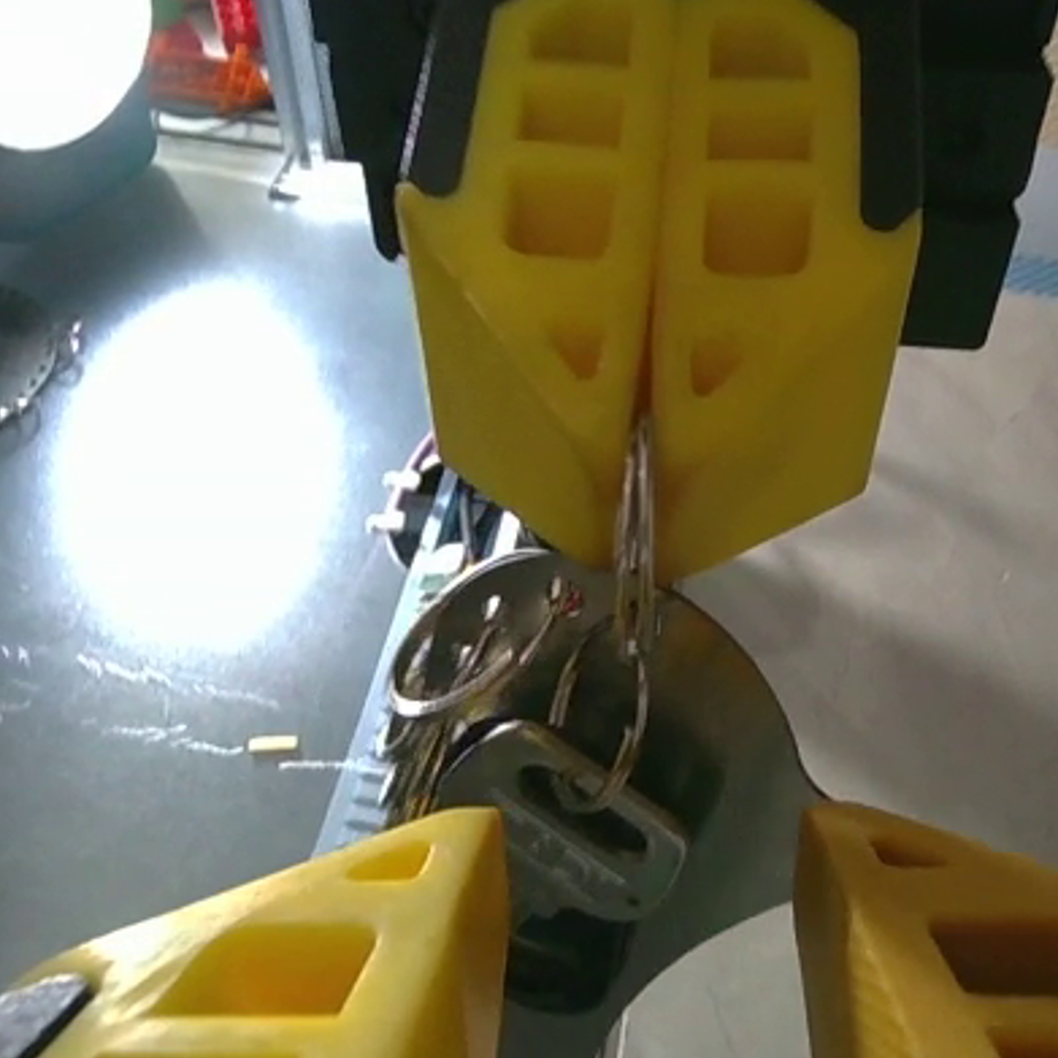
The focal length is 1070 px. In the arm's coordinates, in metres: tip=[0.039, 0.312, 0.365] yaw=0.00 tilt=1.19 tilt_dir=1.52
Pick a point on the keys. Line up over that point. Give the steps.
Keys: at (545, 805)
Where the gripper would land: (626, 954)
Offset right in the picture ≈ -0.010 m
Offset up in the picture ≈ 0.010 m
Picture right, in the arm's axes = (cos(yaw), sin(yaw)) = (cos(0.00), sin(0.00)) = (1.000, 0.000)
Picture up, in the arm's axes = (-sin(yaw), cos(yaw)) = (0.000, 1.000)
Move = offset right · picture right + offset up · picture up = -0.010 · (1.000, 0.000) + 0.010 · (0.000, 1.000) = (-0.010, 0.010) m
New position = tip + move = (0.039, 0.312) + (-0.010, 0.010) = (0.029, 0.322) m
Distance to move = √((-0.010)² + 0.010²) = 0.014 m
Lined up already (within 0.02 m)? 0.014 < 0.02, so yes
